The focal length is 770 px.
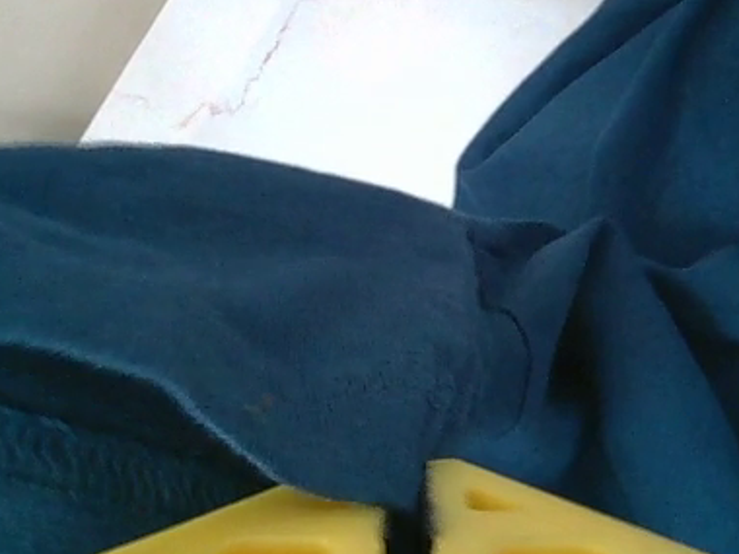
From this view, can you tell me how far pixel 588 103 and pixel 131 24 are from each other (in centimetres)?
54.7

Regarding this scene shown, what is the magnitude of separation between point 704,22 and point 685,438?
5.58 inches

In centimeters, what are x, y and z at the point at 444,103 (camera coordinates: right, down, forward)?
(3.7, -8.5, 36.8)

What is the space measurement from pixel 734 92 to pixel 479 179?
0.10m

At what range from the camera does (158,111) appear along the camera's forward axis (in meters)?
0.58

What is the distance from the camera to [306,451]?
0.269 ft

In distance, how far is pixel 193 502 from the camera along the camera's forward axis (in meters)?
0.10

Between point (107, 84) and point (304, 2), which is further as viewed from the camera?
point (107, 84)

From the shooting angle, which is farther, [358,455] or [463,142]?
[463,142]

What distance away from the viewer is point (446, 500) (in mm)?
79

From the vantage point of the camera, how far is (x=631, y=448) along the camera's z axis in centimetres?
18.2

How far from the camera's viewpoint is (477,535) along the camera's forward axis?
72 mm

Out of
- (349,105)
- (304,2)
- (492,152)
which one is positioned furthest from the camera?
(304,2)

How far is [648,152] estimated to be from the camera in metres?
0.25

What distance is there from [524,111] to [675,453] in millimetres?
162

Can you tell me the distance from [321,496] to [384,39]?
14.61 inches

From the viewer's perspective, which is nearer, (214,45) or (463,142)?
(463,142)

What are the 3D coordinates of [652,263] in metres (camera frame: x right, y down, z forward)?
(0.089, -0.004, 0.238)

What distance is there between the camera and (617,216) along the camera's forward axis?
0.25 metres

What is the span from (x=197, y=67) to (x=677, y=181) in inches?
16.18

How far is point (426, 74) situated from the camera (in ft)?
1.26

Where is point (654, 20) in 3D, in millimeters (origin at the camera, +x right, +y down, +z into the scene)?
(103, -93, 266)

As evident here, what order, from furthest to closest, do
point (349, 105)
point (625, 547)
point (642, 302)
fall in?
point (349, 105) → point (642, 302) → point (625, 547)
